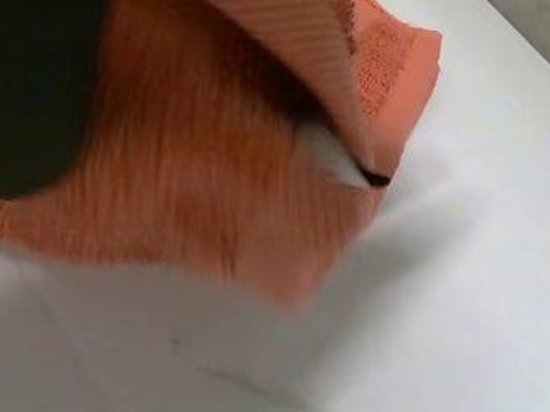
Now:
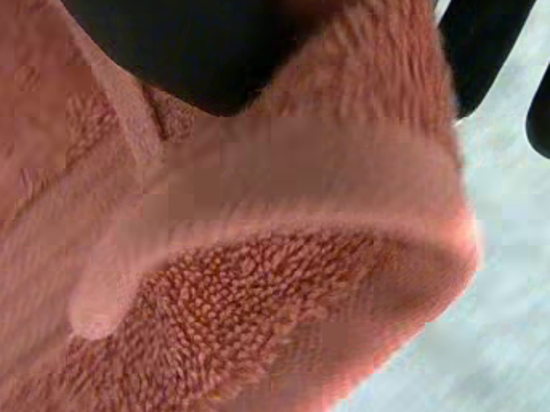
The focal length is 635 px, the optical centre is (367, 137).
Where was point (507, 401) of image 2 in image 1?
out of view
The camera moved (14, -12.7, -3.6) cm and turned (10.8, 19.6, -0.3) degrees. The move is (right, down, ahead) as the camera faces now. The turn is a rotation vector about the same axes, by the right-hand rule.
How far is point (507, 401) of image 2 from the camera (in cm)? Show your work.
Same point in image 1: out of view, so can't triangulate
Estimated depth ≈ 61.2 cm
